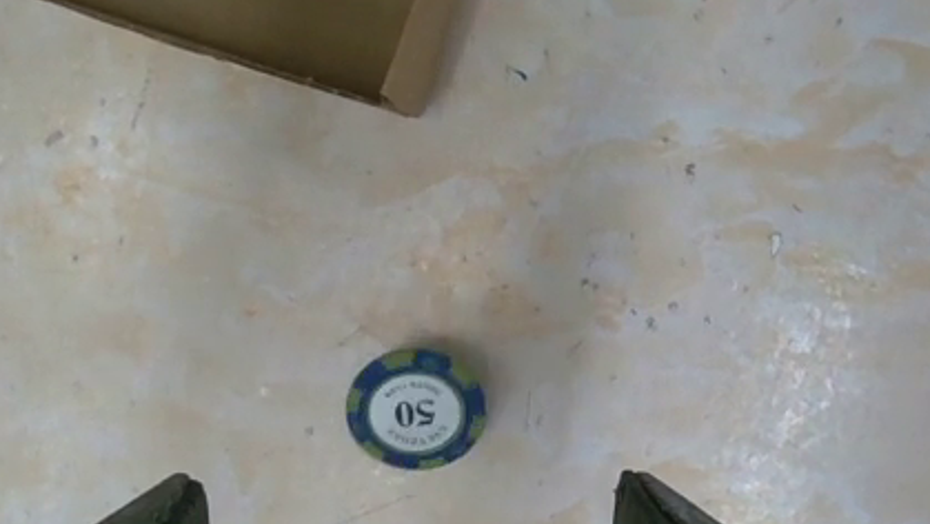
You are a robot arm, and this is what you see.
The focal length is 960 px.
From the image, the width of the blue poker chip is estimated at 4.0 cm.
